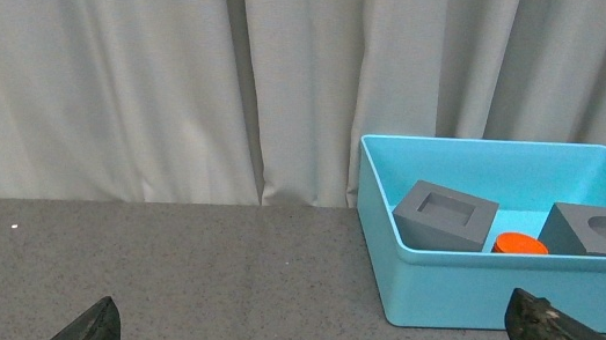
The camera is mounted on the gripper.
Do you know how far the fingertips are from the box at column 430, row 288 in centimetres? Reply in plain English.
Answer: Approximately 34.7 cm.
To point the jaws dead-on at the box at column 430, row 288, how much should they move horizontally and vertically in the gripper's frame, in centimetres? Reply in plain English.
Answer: Move the gripper 14.1 cm to the right and 19.2 cm down.
